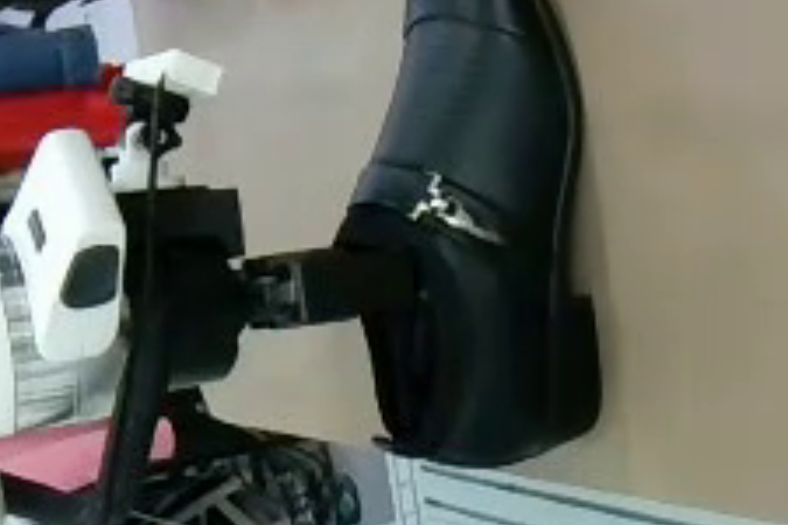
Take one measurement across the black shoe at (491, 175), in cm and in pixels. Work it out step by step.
Physical size ≈ 9.9 cm
Edge pixels: (358, 185), (574, 169)
Size in the image = √((574 − 358)² + (185 − 169)²) = 217 px
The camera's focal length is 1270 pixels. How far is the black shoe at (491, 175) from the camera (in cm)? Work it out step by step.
Distance = focal length × physical size / size in the image = 1270 × 9.9 / 217 = 57.9 cm
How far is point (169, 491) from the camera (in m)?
3.749
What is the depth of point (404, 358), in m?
0.592
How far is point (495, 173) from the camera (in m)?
0.553
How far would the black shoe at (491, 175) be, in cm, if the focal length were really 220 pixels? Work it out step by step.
Distance = focal length × physical size / size in the image = 220 × 9.9 / 217 = 10.0 cm
